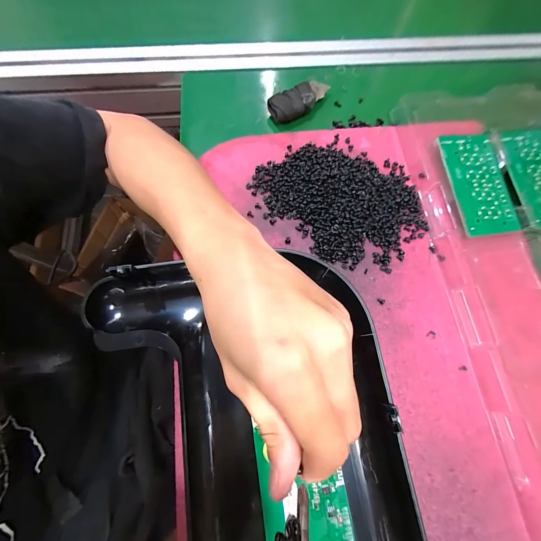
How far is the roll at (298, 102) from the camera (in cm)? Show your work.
Edges: (269, 114), (329, 87)
Actual size ≈ 7.1 cm
Size in pixels = √((329 - 269)² + (114 - 87)²) = 66 px
Focal length ≈ 270 px
Depth = focal length · actual size / size in pixels = 270 · 7.1 / 66 = 29.0 cm
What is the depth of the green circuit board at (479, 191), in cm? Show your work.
Edges: (461, 135), (494, 235)
Actual size ≈ 10.2 cm
Size in pixels = √((494 - 461)² + (235 - 135)²) = 105 px
Depth = focal length · actual size / size in pixels = 270 · 10.2 / 105 = 26.2 cm
